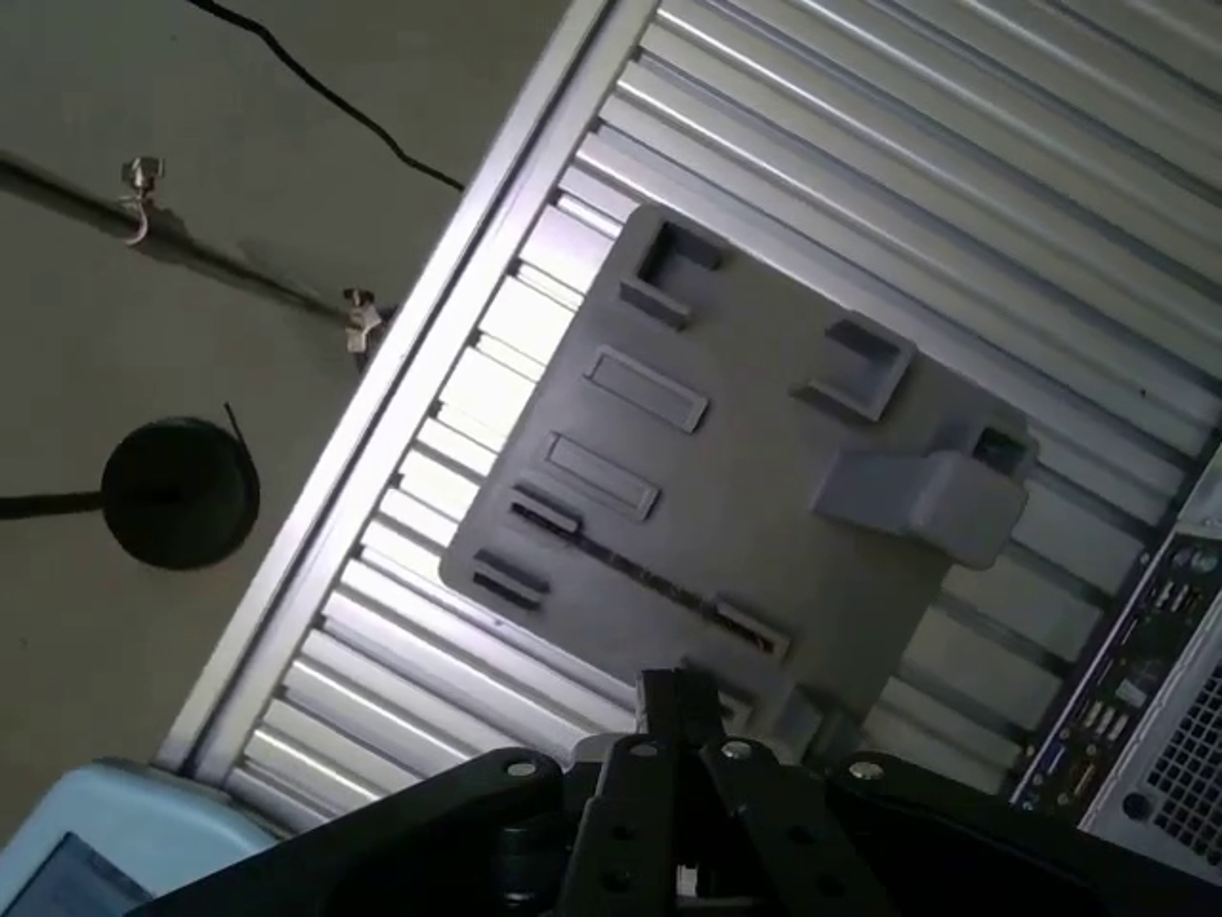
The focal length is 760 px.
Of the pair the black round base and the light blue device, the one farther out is the black round base.
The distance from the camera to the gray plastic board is 13.8 in.
